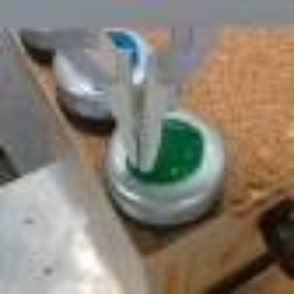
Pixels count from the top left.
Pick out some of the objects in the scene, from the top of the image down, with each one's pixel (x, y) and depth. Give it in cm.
- black plastic part: [99, 127]; 24.2 cm
- silver button with green top: [187, 173]; 18.6 cm
- black plastic part: [278, 229]; 27.6 cm
- cardboard box: [211, 253]; 28.5 cm

